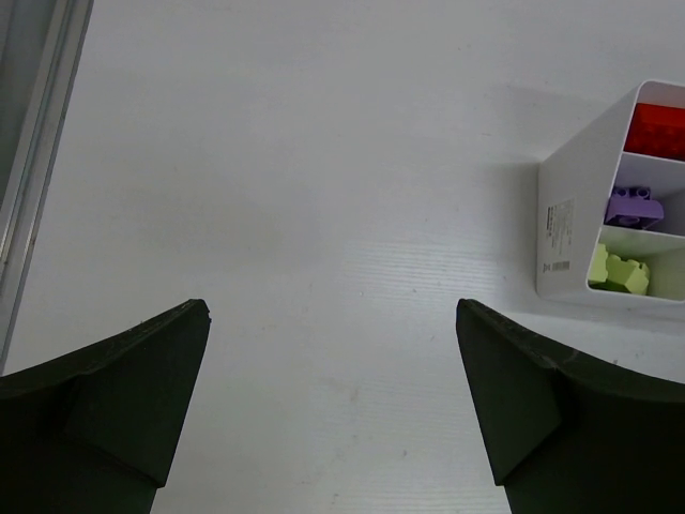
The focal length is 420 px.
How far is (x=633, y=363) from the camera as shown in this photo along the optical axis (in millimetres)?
396

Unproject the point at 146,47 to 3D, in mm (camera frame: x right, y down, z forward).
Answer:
(-189, -204, 393)

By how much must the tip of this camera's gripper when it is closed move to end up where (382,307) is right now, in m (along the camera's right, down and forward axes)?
(0.039, 0.024, 0.225)

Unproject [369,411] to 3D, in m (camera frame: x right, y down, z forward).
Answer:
(0.021, 0.127, 0.357)

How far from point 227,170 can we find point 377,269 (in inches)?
6.42

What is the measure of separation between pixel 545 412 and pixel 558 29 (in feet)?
1.68

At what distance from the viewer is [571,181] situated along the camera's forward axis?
1.186ft

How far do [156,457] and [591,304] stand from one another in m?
0.40

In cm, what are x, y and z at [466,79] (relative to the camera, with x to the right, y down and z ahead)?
(12.5, -19.0, 43.1)

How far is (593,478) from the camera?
0.229 ft

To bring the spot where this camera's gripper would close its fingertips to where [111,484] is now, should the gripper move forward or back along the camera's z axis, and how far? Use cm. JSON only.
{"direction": "back", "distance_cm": 5.8}

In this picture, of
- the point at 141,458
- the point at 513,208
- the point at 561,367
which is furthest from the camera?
the point at 513,208

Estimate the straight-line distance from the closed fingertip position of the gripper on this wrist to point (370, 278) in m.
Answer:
0.23

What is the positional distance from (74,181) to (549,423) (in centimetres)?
40.6

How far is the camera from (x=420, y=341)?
37.4 centimetres

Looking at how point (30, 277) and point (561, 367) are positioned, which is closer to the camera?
point (561, 367)

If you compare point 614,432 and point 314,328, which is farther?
point 314,328

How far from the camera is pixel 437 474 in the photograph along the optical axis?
0.35 meters

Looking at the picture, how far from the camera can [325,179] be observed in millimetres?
391

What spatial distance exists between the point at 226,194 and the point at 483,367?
0.31m

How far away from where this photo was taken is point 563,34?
1.502 ft

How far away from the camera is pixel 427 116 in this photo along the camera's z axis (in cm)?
41.7

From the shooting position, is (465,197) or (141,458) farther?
(465,197)

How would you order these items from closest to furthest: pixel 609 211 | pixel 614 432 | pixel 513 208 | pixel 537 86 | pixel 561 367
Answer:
pixel 614 432
pixel 561 367
pixel 609 211
pixel 513 208
pixel 537 86

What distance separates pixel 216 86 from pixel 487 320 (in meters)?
0.37

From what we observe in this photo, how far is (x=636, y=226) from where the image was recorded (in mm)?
327

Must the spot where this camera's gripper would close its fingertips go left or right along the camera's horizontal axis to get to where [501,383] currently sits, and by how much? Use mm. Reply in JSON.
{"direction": "right", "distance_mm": 46}
